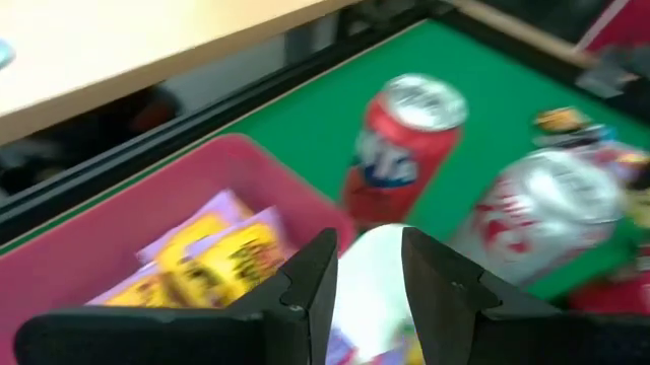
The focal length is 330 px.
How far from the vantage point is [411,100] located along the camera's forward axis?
21.1 cm

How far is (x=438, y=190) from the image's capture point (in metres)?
0.337

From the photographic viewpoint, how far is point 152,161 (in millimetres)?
301

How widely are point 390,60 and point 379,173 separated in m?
0.312

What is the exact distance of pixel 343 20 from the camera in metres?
0.522

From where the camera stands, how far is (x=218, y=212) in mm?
257

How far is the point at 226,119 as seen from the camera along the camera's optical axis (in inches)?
13.59

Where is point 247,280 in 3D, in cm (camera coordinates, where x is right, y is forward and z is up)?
(-4.9, 19.9, -5.8)

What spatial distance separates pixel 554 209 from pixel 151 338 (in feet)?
0.654

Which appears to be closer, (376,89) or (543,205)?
(543,205)

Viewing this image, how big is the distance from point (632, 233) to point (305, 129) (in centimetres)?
36.0

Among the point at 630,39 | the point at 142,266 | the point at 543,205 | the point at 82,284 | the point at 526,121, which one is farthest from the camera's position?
the point at 630,39

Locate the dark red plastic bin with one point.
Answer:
[133,219]

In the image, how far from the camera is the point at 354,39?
475mm

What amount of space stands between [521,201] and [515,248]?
0.104 ft

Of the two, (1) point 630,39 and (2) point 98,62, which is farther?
(1) point 630,39

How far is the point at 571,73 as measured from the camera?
1.706ft

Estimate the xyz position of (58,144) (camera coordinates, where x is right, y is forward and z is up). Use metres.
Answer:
(-0.581, 0.700, 0.089)
